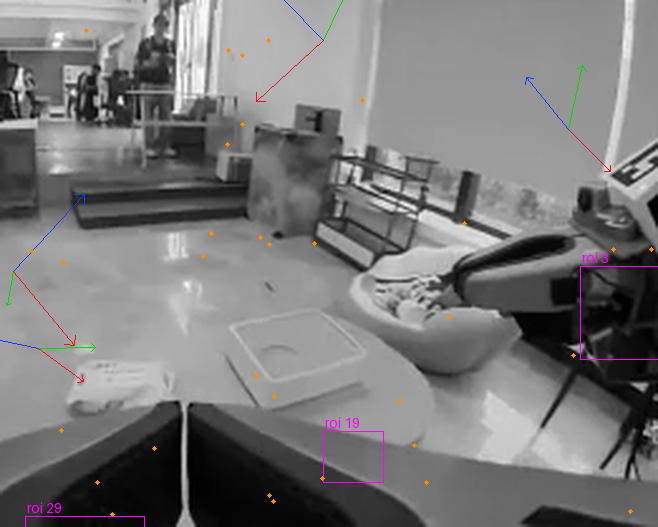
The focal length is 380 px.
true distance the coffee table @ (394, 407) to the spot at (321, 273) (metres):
1.72
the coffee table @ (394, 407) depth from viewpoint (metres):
0.89
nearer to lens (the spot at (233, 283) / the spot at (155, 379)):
spot at (155, 379)
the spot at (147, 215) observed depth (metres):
2.76
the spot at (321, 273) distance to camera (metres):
2.58
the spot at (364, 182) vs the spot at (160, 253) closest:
spot at (160, 253)
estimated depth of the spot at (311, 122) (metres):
3.19
